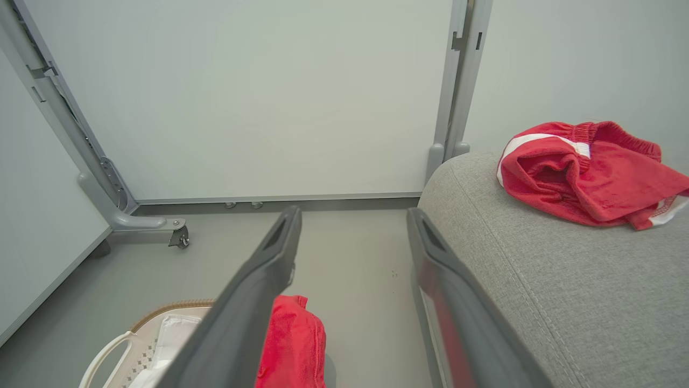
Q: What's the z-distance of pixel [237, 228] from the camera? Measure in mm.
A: 885
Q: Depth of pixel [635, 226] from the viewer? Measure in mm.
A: 254
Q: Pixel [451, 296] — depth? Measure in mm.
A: 71
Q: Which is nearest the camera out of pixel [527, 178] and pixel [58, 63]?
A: pixel [527, 178]
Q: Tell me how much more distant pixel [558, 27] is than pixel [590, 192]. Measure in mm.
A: 301
